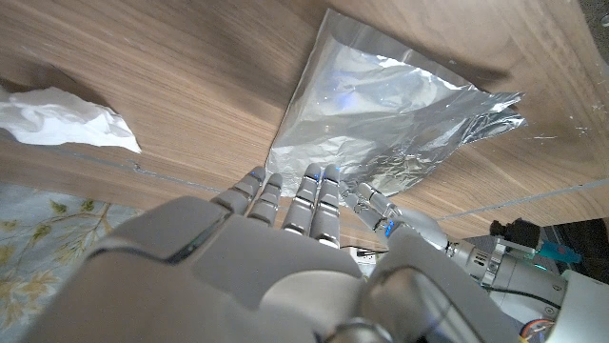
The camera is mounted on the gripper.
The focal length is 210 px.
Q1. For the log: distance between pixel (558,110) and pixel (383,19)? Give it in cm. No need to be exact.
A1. That's roughly 21 centimeters.

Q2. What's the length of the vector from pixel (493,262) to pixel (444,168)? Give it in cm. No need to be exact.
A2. approx 13 centimeters

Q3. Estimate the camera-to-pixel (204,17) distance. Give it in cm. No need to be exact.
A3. Close to 16 centimeters.

